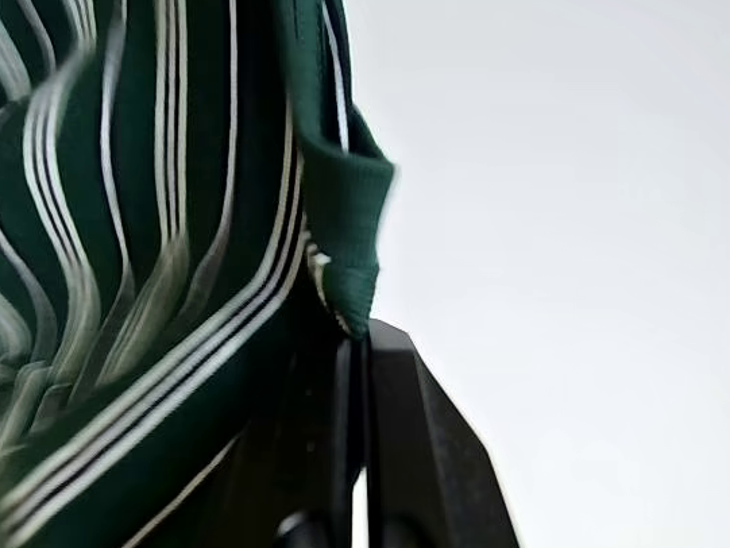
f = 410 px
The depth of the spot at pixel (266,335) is 8.1 centimeters.
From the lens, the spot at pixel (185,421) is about 7.4 centimeters away.
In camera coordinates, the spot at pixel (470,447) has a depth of 6.2 centimeters.
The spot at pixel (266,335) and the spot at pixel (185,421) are 2.1 centimeters apart.
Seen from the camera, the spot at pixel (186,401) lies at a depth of 7.6 centimeters.
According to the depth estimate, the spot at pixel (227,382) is 7.8 centimeters from the camera.
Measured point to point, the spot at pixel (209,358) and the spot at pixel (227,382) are 0.6 centimeters apart.
